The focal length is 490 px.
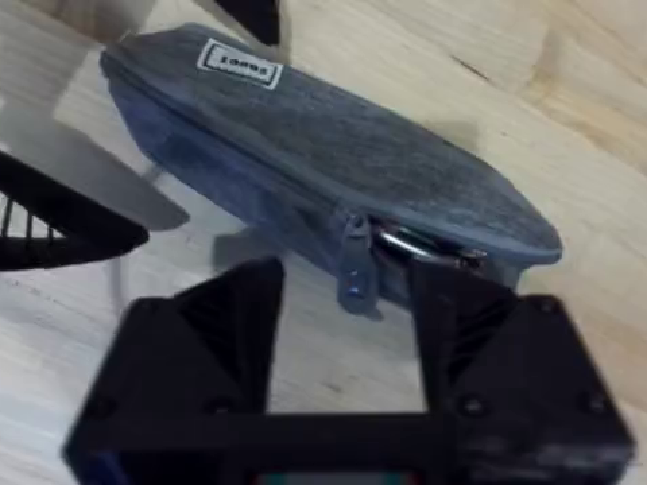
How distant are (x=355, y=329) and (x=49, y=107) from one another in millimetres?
210

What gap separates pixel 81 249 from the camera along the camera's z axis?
0.20 m

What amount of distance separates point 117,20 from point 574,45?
0.858 feet

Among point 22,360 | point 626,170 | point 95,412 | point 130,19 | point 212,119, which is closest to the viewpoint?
point 95,412

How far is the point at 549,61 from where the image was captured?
290 mm

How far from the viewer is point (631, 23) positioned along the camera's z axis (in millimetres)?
292

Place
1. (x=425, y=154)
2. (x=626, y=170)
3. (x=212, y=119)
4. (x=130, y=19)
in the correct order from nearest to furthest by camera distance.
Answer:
(x=212, y=119)
(x=425, y=154)
(x=130, y=19)
(x=626, y=170)

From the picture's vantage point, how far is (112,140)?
271mm

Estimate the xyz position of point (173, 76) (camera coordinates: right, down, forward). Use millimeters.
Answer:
(-60, -67, 200)

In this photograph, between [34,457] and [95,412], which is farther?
[34,457]

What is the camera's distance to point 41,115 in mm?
265

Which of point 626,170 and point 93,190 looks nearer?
point 93,190

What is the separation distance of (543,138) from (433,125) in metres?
0.07

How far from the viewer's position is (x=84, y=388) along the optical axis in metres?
0.29

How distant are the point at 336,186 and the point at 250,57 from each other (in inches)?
3.38

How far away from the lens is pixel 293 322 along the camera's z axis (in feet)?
0.98

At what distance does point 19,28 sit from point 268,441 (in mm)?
262

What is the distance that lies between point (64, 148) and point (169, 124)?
10.4 cm

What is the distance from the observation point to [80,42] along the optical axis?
0.26 m

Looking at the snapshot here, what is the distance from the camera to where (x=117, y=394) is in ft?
0.38

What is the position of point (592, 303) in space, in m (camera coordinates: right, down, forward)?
(0.177, 0.040, 0.319)

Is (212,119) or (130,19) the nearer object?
(212,119)

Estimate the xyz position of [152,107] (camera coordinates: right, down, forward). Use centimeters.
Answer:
(-6.7, -5.4, 19.6)
